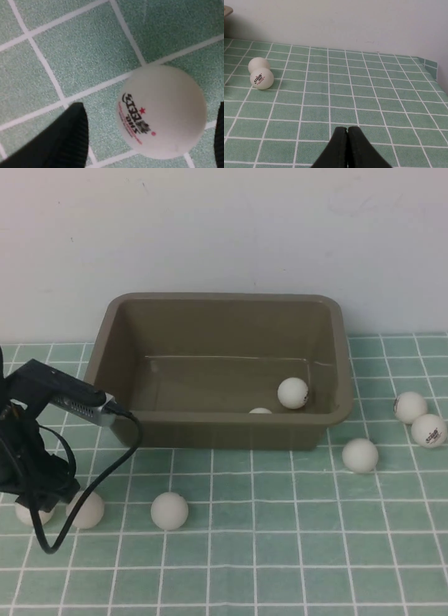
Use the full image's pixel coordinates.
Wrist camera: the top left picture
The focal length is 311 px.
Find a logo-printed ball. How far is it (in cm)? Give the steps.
Location: (160, 112)
Edges: (116, 110), (207, 114)
Size in pixels = √((207 − 116)² + (114 − 110)²) = 91 px
True size ≈ 3.6 cm
Distance from the camera = focal length × true size ÷ size in pixels = 311 × 3.6 ÷ 91 = 12.3 cm
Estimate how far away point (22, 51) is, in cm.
16.3
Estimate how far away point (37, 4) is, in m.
0.157
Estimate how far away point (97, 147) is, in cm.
16.7
